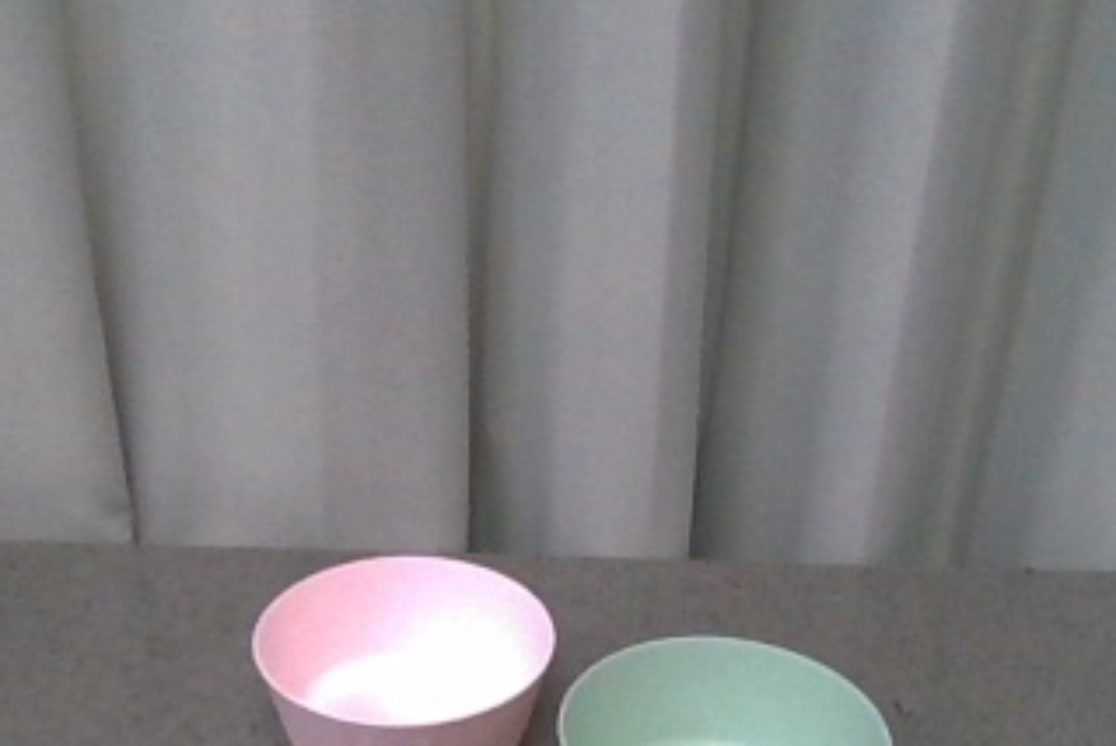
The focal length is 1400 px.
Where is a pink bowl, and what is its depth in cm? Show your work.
Pixel: (404, 667)
Edges: (264, 677), (540, 677)
Size in pixels = 540 − 264 = 276 px
Physical size ≈ 11.2 cm
Distance from the camera = focal length × physical size ÷ size in pixels = 1400 × 11.2 ÷ 276 = 56.8 cm
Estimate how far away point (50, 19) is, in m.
0.584
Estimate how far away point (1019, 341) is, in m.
0.692
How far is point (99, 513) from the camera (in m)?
0.711
